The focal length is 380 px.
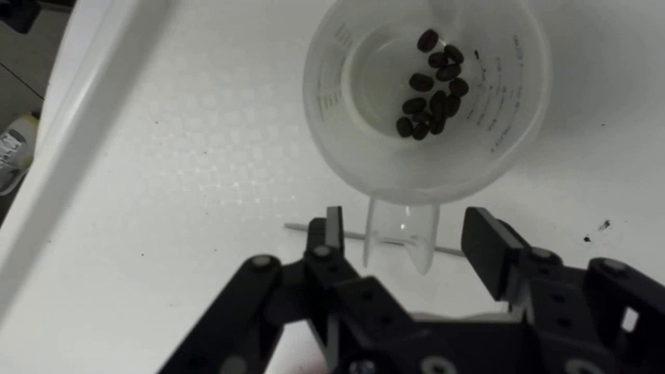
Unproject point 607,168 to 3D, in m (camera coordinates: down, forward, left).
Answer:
(-0.010, 0.210, -0.150)

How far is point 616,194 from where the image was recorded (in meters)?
0.213

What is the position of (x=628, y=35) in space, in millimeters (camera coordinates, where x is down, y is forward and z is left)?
(-76, 189, -147)

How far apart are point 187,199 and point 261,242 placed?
0.055m

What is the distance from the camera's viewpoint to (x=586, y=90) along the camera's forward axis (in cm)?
19.9

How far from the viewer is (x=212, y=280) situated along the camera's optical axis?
0.870 ft

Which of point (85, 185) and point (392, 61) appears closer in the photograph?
point (392, 61)

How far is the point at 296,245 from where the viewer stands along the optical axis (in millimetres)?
248

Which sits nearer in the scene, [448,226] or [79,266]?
[448,226]

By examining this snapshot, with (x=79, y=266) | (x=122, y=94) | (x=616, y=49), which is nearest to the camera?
(x=616, y=49)

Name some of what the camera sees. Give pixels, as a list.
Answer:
- clear jar (353, 171)

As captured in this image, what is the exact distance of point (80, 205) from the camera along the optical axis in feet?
0.842

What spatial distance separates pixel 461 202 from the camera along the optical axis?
0.226m

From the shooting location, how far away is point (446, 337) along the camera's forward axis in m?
0.090

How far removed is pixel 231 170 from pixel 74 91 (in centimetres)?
9.3

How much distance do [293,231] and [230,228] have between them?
0.042 m

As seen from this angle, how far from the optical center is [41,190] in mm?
230

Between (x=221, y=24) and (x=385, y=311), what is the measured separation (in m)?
0.187
